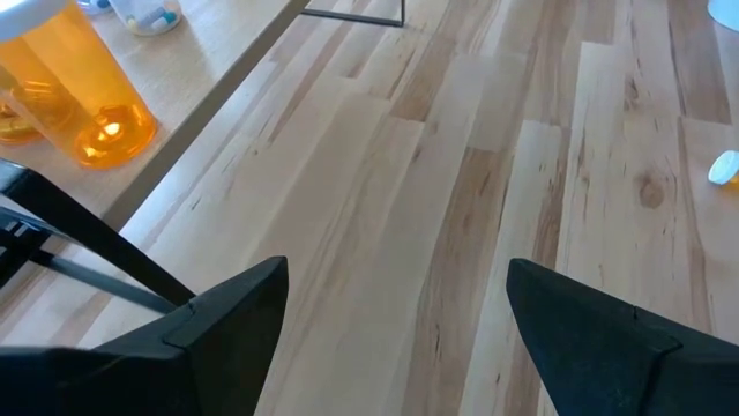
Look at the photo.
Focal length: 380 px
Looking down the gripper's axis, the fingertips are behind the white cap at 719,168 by 0.199 m.
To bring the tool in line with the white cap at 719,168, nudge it right.
